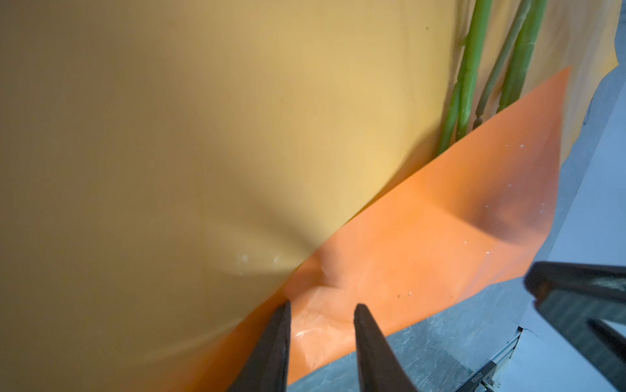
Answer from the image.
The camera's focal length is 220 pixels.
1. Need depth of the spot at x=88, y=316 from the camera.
I'd say 0.062 metres.
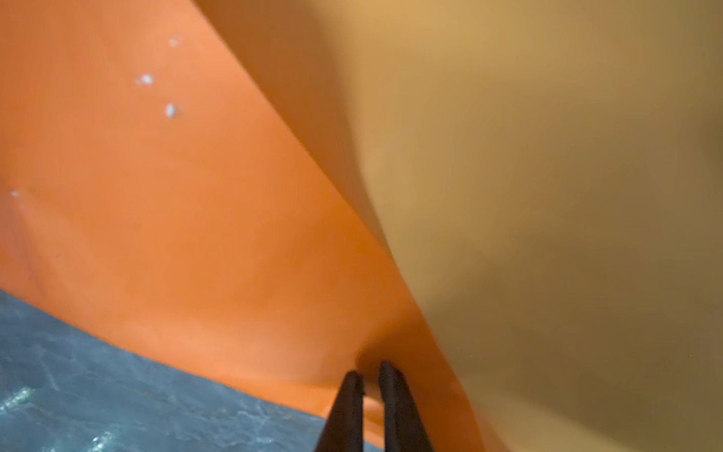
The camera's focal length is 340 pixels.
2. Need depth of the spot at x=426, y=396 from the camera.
I'd say 0.095 metres.
